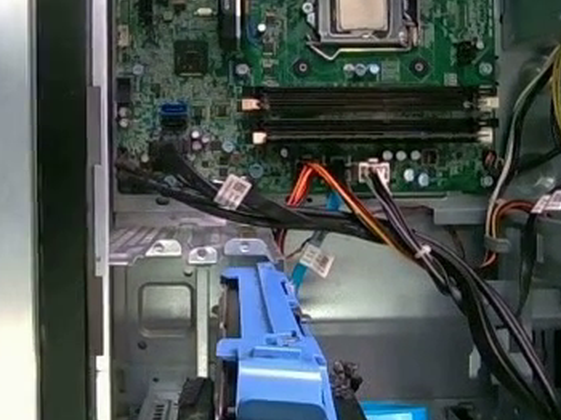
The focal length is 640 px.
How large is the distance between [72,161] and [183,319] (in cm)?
20.4

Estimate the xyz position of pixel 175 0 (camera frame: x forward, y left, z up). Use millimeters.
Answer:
(385, 66, 131)

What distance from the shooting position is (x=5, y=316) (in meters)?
0.414

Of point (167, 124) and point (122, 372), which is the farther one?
point (122, 372)

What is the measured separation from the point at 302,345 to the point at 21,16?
1.146ft

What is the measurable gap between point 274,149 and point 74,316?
0.633 feet

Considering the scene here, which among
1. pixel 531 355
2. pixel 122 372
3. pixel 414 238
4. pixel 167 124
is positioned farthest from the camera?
pixel 122 372

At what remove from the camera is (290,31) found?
1.313 ft

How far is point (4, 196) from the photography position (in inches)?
16.07

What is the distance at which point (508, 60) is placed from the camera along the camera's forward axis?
0.427m

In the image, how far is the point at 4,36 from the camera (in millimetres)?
400

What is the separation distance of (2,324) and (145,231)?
132mm

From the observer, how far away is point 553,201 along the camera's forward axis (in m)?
0.350

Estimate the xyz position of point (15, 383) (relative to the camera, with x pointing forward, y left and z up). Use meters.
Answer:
(0.417, 0.176, -0.115)

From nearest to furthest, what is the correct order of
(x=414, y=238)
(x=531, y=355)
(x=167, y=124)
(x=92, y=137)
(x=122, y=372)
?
(x=92, y=137) → (x=531, y=355) → (x=414, y=238) → (x=167, y=124) → (x=122, y=372)

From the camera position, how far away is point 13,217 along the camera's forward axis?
0.410 metres

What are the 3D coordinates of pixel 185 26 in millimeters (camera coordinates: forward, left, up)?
(393, 61, 117)

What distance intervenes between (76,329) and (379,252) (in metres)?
0.239

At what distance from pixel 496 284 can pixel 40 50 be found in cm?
28.2

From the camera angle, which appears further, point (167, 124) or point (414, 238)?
point (167, 124)

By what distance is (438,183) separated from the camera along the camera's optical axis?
41.8 centimetres

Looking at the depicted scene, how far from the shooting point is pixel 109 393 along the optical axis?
0.260m

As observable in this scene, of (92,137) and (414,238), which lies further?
(414,238)
